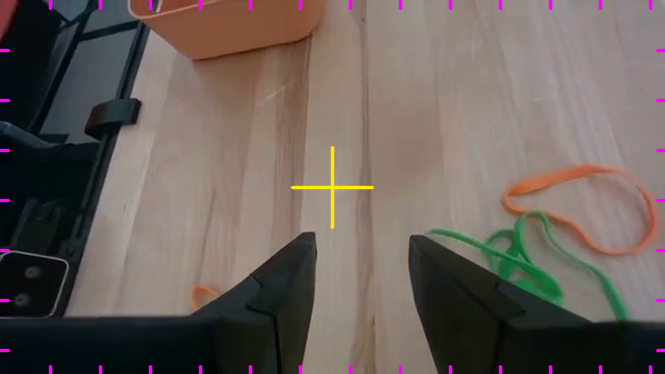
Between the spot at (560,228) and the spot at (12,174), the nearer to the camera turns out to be the spot at (560,228).
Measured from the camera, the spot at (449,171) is 0.207 metres away.
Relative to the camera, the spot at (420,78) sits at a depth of 0.238 metres.
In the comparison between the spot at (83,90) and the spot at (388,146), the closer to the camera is the spot at (388,146).
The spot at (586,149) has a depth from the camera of 0.190 metres.
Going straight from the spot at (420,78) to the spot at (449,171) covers 0.075 metres.
